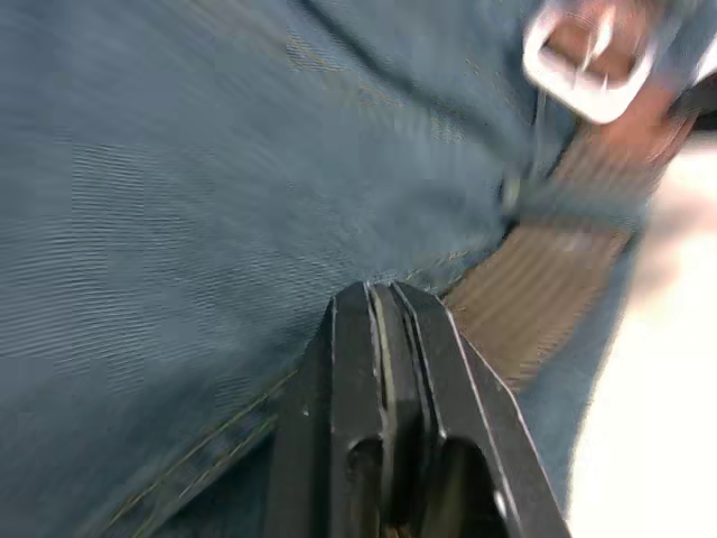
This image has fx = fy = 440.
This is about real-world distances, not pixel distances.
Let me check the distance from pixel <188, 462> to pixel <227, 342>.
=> Approx. 0.9 in
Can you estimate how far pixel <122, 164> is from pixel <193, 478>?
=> Approx. 2.7 in
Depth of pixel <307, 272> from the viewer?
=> Approx. 3.9 in
